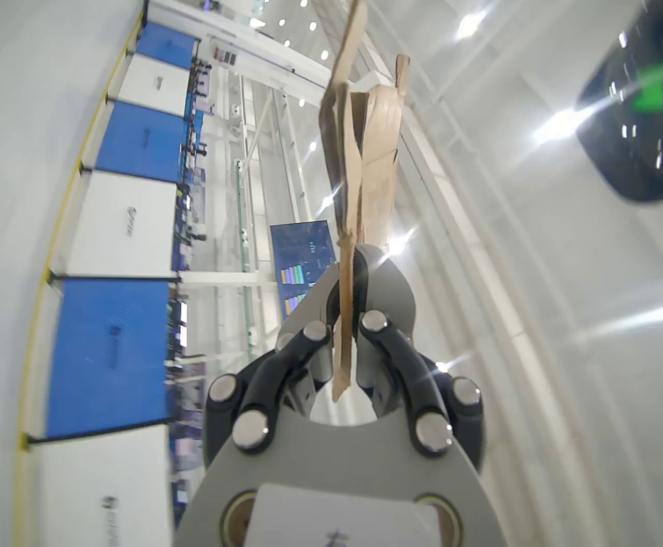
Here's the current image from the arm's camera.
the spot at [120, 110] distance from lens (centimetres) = 356
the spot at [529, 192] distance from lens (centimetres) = 295
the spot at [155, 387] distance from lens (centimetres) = 244
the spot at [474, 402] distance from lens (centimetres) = 7
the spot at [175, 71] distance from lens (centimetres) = 439
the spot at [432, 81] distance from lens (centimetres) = 379
